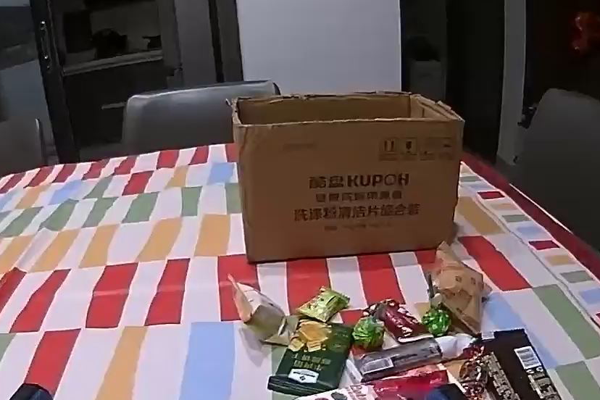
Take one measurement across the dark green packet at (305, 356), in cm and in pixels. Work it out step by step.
Actual size ≈ 4.6 cm
Edges: (285, 351), (343, 367)
Size in pixels = √((343 - 285)² + (367 - 351)²) = 60 px
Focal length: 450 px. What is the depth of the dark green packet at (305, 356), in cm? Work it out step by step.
Depth = focal length · actual size / size in pixels = 450 · 4.6 / 60 = 34.5 cm
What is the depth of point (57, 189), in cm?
75.1
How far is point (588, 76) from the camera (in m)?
1.958
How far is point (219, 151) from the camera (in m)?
0.834
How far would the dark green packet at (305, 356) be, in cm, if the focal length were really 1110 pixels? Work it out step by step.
Depth = focal length · actual size / size in pixels = 1110 · 4.6 / 60 = 85.1 cm
